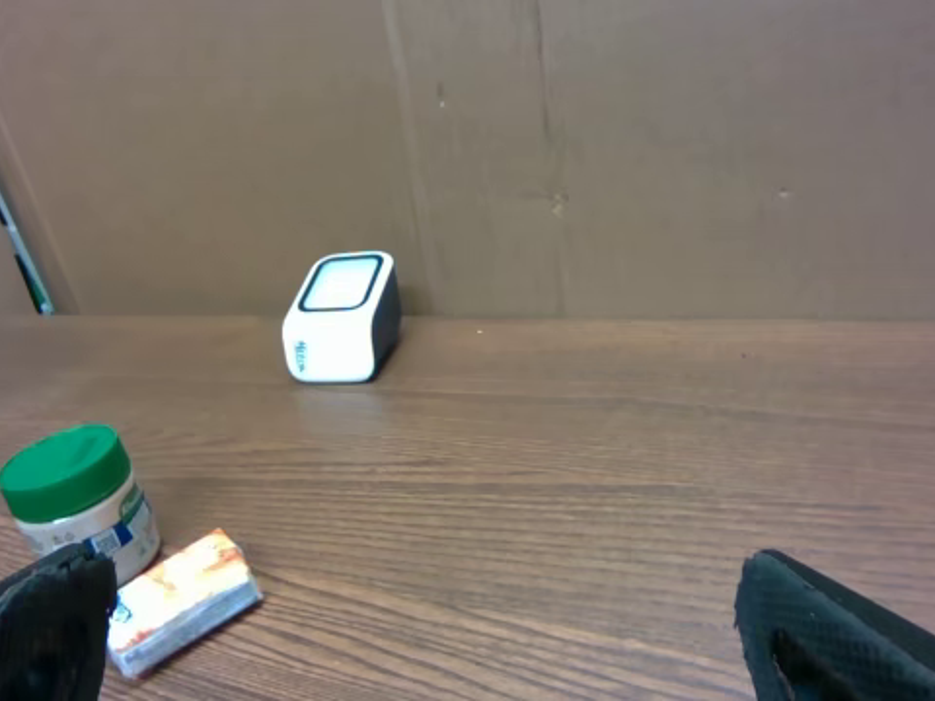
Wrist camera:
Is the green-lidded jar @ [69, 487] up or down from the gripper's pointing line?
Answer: down
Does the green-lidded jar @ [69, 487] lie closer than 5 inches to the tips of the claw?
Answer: nope
